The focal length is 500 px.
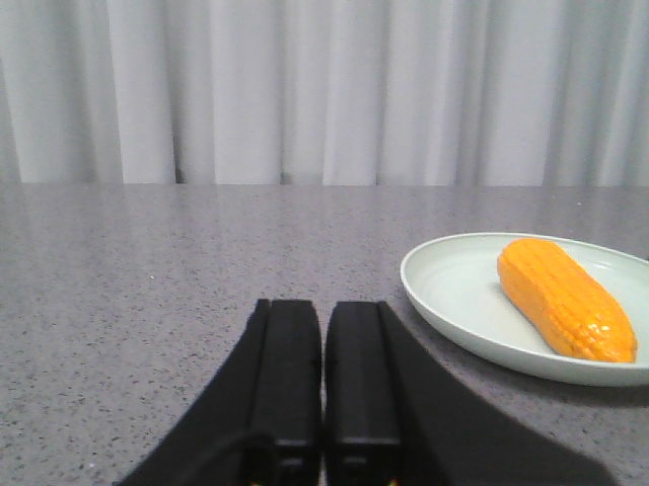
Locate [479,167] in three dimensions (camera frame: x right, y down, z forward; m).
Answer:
(0.226, -0.078, 0.731)

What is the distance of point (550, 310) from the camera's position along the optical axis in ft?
0.99

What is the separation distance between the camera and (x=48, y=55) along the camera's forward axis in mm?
662

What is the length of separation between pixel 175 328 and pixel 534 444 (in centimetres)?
30.0

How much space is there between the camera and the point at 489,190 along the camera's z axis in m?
0.70

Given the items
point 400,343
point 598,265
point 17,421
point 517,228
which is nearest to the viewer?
point 400,343

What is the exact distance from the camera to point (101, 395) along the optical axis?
0.871ft

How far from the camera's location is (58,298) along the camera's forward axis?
37.5cm

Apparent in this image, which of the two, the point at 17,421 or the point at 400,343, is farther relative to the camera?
the point at 17,421

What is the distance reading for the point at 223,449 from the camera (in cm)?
6.6

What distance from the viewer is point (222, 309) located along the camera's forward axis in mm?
359

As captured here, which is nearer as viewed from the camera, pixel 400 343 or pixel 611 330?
pixel 400 343

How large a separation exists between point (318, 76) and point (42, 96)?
374mm

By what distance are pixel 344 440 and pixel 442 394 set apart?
1.6 cm

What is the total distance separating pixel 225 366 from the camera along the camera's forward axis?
86mm

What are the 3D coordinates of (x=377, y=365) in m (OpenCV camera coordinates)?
(0.010, 0.027, 0.092)

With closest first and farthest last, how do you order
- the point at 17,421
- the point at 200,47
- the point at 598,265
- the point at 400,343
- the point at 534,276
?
the point at 400,343 → the point at 17,421 → the point at 534,276 → the point at 598,265 → the point at 200,47

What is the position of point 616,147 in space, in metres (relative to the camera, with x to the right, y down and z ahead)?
(0.409, -0.103, 0.706)

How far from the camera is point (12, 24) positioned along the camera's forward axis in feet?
2.09

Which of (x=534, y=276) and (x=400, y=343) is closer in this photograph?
(x=400, y=343)

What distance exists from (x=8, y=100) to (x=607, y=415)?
0.76 meters

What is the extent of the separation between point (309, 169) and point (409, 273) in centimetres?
37.8

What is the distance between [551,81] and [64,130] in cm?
67.0
